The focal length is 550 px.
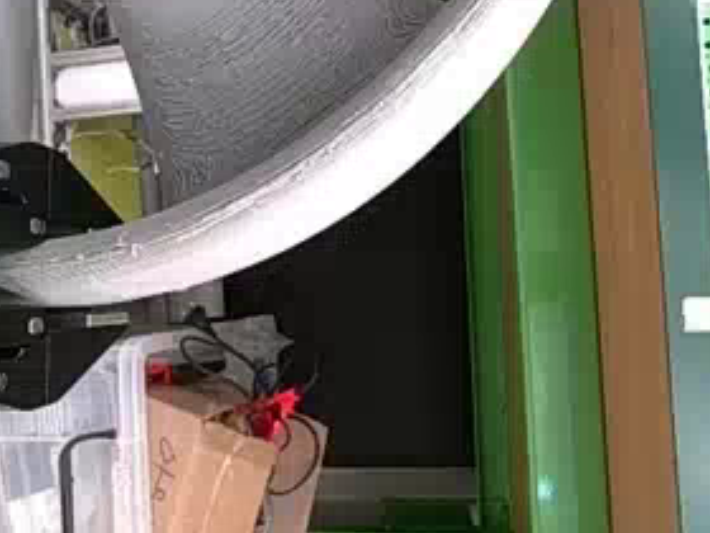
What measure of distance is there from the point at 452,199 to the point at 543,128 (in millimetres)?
798

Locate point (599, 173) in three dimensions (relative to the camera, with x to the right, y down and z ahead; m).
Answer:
(0.181, -0.069, 0.408)

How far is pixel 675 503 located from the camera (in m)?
0.310

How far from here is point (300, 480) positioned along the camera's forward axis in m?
0.797

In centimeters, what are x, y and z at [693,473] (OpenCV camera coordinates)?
(18.9, 11.6, 30.4)

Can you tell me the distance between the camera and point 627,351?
14.75 inches

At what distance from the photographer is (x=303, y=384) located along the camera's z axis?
4.160 ft

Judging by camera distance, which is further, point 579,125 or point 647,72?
point 579,125

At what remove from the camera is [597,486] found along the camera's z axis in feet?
1.398

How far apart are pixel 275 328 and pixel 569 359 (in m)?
0.860

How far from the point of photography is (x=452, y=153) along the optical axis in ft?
4.095

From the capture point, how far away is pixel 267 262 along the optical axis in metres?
1.292

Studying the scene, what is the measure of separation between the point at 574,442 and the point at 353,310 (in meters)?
0.847

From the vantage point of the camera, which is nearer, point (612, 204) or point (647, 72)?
point (647, 72)

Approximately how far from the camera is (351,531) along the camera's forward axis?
106.8 centimetres

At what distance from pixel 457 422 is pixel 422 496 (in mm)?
189

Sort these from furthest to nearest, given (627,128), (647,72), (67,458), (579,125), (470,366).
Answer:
(470,366) → (67,458) → (579,125) → (627,128) → (647,72)

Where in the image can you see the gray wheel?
(313,181)
